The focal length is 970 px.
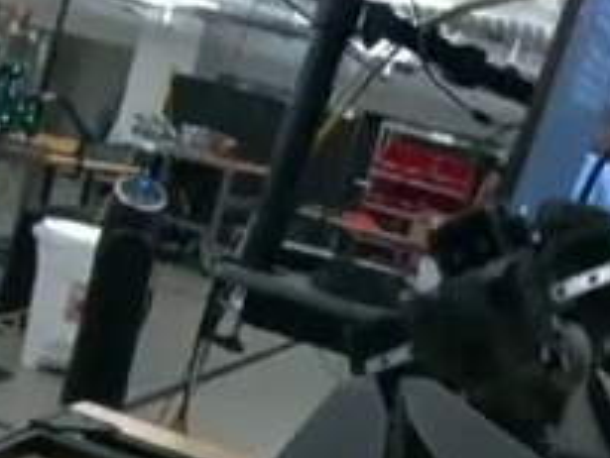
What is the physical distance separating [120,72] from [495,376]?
5.36m

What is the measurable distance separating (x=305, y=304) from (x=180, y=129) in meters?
4.41

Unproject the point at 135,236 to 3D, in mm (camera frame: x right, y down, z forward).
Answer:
(-363, 16, 2065)

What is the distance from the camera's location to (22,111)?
5.08 meters

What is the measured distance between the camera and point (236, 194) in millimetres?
5361

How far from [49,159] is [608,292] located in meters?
4.51

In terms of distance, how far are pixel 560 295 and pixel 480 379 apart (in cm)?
6.9

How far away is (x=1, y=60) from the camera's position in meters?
4.86

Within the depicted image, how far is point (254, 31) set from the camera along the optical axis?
18.337 ft

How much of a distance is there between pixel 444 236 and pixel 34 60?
202.67 inches

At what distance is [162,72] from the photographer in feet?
18.49

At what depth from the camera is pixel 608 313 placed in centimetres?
55.2

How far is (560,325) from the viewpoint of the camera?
1.866 feet

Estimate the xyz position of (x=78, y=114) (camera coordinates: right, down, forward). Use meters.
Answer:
(-1.298, -0.656, 5.549)

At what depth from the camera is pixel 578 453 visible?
1068 mm

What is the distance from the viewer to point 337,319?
1137 millimetres

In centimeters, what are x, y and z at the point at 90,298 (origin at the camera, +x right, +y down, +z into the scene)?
(-46.2, 15.1, 208.0)
